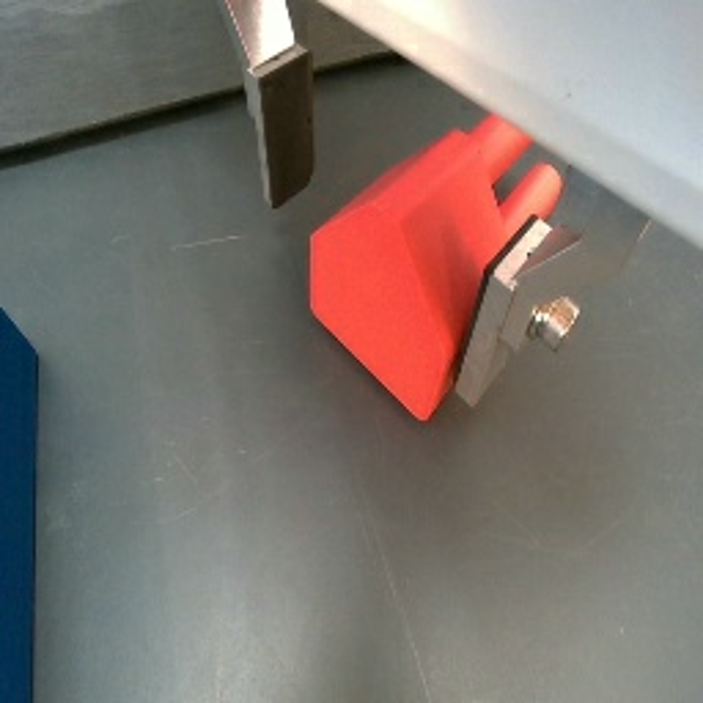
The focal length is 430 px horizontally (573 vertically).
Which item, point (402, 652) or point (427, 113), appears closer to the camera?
point (402, 652)

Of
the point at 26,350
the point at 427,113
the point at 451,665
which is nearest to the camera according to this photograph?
the point at 451,665

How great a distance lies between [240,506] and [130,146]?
0.150 metres

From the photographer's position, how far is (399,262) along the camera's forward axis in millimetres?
113

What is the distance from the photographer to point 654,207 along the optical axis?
6.1 centimetres

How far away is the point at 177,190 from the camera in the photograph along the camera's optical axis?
19.1 cm

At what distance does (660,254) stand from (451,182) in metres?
0.115

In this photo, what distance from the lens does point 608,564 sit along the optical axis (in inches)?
4.84

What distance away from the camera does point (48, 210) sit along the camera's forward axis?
0.186 meters

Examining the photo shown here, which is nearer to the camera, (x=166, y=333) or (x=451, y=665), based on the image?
(x=451, y=665)

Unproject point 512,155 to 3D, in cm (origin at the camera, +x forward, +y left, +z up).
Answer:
(15.0, -5.9, 5.3)

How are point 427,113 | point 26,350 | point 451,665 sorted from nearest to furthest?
point 451,665 < point 26,350 < point 427,113

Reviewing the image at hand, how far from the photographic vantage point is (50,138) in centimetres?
19.8

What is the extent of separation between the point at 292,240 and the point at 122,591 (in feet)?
0.365

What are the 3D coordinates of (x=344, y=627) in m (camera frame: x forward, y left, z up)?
(0.116, 0.000, -0.055)

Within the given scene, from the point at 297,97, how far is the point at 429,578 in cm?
11.8

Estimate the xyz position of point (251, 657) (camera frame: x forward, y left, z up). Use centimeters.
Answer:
(11.3, 2.4, -6.0)

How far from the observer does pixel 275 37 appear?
129 mm

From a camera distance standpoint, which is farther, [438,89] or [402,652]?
[438,89]

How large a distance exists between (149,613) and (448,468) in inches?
3.63

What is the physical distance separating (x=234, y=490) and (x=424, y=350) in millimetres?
66

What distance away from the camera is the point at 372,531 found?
0.127 m

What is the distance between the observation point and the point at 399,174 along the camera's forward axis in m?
0.121
